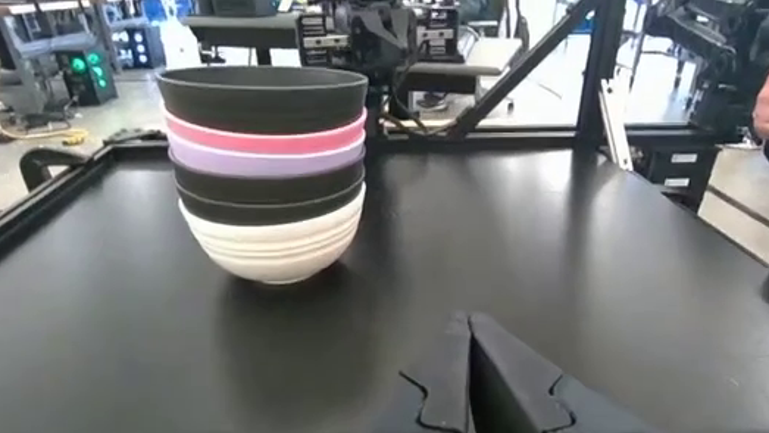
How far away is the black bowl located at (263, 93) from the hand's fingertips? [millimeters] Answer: 249 mm away.
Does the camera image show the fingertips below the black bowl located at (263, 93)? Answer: Yes.
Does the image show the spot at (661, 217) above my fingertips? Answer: Yes.
